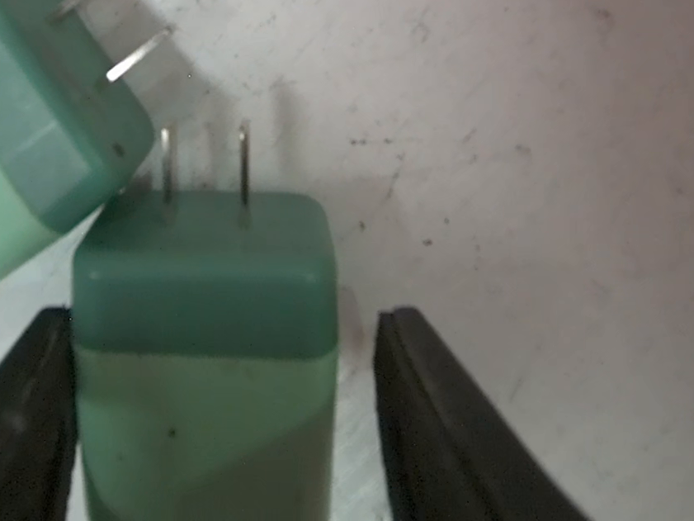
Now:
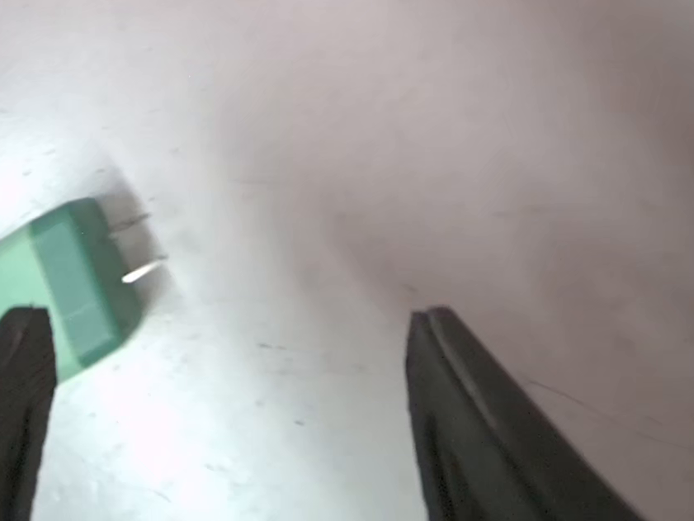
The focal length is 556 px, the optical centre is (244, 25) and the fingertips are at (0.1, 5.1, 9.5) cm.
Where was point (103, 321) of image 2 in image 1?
[75, 149]
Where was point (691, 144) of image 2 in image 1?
out of view
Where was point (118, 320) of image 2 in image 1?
[102, 146]
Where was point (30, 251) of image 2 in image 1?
out of view
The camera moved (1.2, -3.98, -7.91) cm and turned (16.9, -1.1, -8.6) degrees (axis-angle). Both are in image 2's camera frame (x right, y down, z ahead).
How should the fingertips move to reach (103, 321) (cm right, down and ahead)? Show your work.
In image 1: (75, 149)
Lens distortion: small
With the camera's turn undone = (75, 149) rotated by (-16.9, 1.1, 8.6) degrees = (37, 306)
Shift in x = 37 - 103 = -66 px
Pixels from centre = 37 - 244 = -207 px
Depth = (focal length × move right - pixels from centre × move ahead) / shift = (556 × 1.2 - (-207) × (-7.91)) / (-66) = (667.2 - 1637.37) / (-66) = -970.17 / (-66) = 14.7 cm
Right of the camera ≈ -3.7 cm
Down from the camera ≈ 7.3 cm
From the fingertips = (right, down, depth) - fingertips = (-3.7, 7.3, 14.7) - (0.1, 5.1, 9.5) = (-3.8, 2.2, 5.2) cm
Is that point where the fingertips would close? no
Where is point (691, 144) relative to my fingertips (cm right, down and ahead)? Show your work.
In image 1: out of view, so can't triangulate
Estimated depth ≈ 17.6 cm
Right of the camera ≈ 14.2 cm
Down from the camera ≈ 3.5 cm
From the fingertips = (right, down, depth) - fingertips = (14.2, 3.5, 17.6) - (0.1, 5.1, 9.5) = (14.1, -1.6, 8.1) cm
Is that point where the fingertips would close? no
